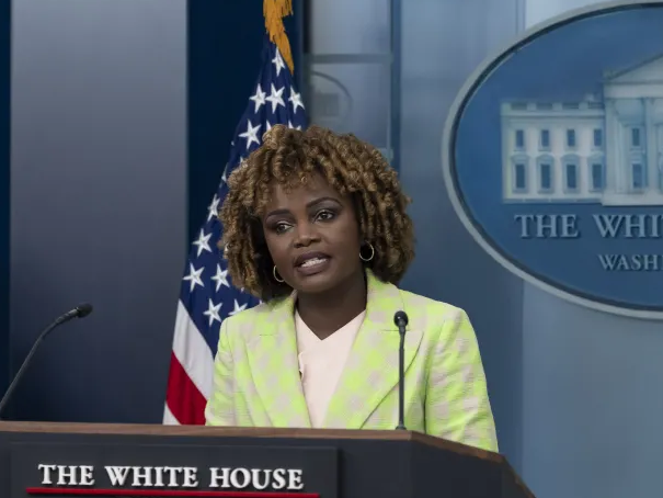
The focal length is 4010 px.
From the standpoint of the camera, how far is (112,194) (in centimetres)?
946

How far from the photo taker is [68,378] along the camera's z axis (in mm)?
9494

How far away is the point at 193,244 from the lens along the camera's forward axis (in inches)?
364

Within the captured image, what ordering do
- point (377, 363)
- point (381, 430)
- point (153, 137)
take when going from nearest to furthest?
1. point (381, 430)
2. point (377, 363)
3. point (153, 137)

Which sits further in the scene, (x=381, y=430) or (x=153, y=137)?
(x=153, y=137)

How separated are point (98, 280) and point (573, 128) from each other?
136 centimetres

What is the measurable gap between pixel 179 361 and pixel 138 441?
3.85 m

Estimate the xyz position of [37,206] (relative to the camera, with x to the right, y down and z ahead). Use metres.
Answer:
(-0.70, -0.10, 9.52)

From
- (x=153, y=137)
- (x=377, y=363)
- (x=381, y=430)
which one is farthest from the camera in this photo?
(x=153, y=137)

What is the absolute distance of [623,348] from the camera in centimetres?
1012

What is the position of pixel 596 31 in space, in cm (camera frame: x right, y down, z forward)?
(66, -54, 999)

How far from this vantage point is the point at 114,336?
31.0 ft

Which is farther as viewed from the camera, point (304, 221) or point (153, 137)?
point (153, 137)

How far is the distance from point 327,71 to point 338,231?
3.73 meters

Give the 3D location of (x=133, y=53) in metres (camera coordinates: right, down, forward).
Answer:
(-0.47, -0.46, 9.49)

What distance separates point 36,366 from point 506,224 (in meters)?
1.29

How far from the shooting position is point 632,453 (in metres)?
10.1

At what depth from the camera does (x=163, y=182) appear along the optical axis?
9.40 metres

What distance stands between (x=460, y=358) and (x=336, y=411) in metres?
0.22

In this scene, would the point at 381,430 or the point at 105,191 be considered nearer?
the point at 381,430

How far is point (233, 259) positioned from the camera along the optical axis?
6733 mm

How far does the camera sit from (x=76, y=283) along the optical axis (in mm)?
9475

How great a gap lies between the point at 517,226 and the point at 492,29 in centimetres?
52
